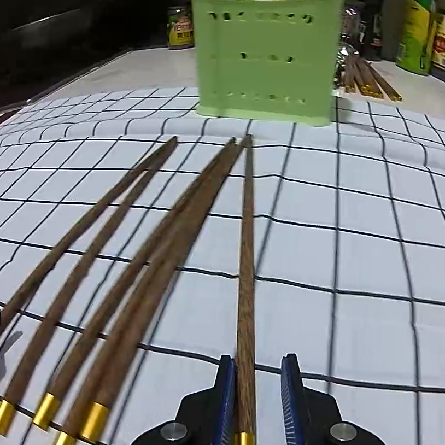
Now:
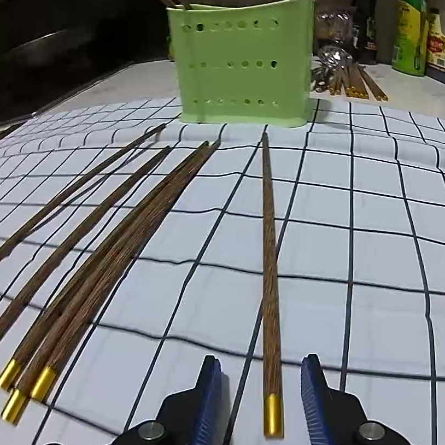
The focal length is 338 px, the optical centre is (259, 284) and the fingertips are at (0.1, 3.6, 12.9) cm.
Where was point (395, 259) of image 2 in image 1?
[436, 273]
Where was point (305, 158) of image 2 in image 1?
[341, 162]
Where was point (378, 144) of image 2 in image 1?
[405, 149]
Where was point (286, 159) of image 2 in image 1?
[322, 162]
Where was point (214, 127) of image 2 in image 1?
[239, 123]
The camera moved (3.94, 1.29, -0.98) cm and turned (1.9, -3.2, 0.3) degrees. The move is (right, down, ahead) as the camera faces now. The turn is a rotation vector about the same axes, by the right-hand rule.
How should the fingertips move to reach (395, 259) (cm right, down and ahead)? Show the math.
In image 1: (436, 273)
Lens distortion: too large to triangulate
Depth by eye ≈ 17.4 cm
Right of the camera ≈ 7.5 cm
Down from the camera ≈ -1.4 cm
From the fingertips = (right, down, depth) - fingertips = (7.5, -1.4, 17.4) - (0.1, 3.6, 12.9) = (7.4, -5.0, 4.5) cm
Between the fingers? no
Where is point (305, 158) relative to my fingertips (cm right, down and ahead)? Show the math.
In image 1: (341, 162)
Lens distortion: noticeable, but triangulation still works here
Without the rotation = (341, 162) rotated by (-1.9, 3.2, -0.3) degrees = (360, 172)
Disparity in x = 360 - 305 = 55 px
Pixels from centre = 360 - 259 = 101 px
Depth = (focal length * move right - pixels from centre * move ahead) / disparity = (338 * 3.94 - 101 * (-0.98)) / 55 = (1331.72 - (-98.98)) / 55 = 1430.7 / 55 = 26.0 cm
Right of the camera ≈ 3.8 cm
Down from the camera ≈ -10.2 cm
From the fingertips = (right, down, depth) - fingertips = (3.8, -10.2, 26.0) - (0.1, 3.6, 12.9) = (3.7, -13.8, 13.1) cm
Between the fingers? no
